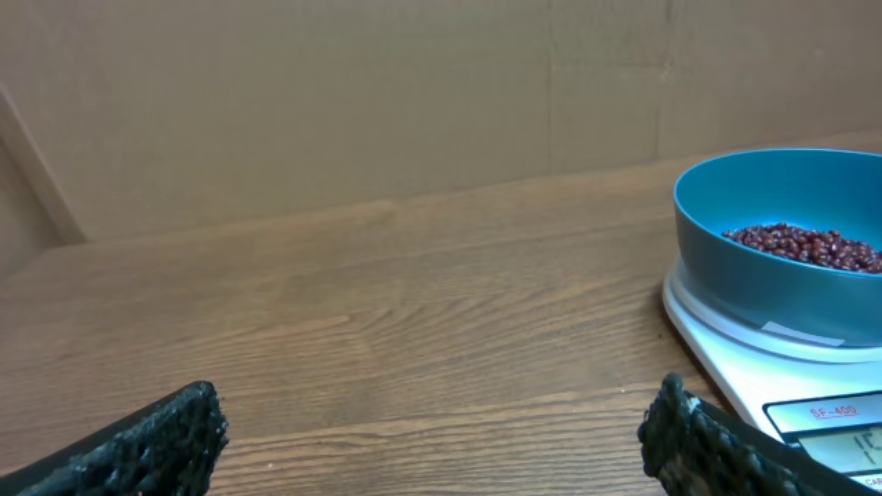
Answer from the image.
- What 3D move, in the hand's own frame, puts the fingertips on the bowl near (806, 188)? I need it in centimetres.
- Right by 27.4 centimetres, then down by 3.3 centimetres, then forward by 25.0 centimetres
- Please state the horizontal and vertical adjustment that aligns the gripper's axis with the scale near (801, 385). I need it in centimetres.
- Right by 20.6 centimetres, then down by 10.9 centimetres
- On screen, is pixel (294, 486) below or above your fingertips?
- Below
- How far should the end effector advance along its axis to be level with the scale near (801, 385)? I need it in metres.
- 0.124 metres
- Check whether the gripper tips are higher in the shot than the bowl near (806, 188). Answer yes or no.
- No
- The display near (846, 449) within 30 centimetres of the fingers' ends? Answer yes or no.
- Yes
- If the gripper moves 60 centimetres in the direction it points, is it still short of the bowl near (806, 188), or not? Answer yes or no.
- No
